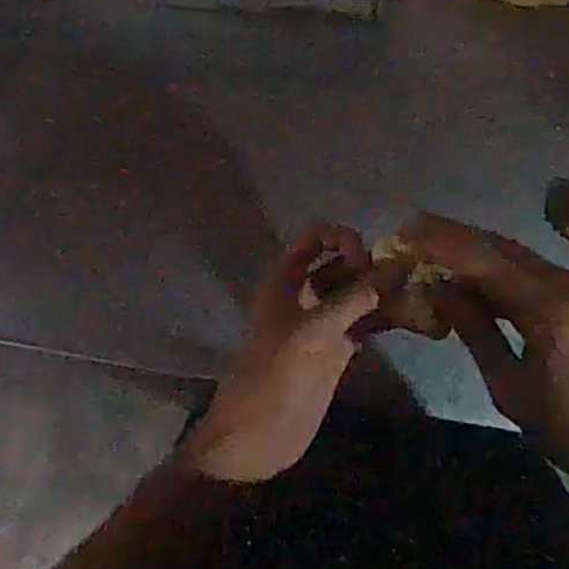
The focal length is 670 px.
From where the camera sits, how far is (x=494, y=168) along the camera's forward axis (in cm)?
53.3

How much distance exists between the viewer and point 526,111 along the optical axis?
1.729 feet

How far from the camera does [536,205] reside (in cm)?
52.9

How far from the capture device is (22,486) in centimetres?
141.9

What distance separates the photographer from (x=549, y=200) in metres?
0.520

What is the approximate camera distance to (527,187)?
0.531 meters

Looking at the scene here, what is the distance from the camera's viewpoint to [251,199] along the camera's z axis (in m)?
0.570

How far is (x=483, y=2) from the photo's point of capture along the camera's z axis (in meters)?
0.517

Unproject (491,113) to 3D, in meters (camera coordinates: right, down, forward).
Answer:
(0.169, -0.140, 0.527)

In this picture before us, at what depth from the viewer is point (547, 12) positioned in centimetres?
51.3
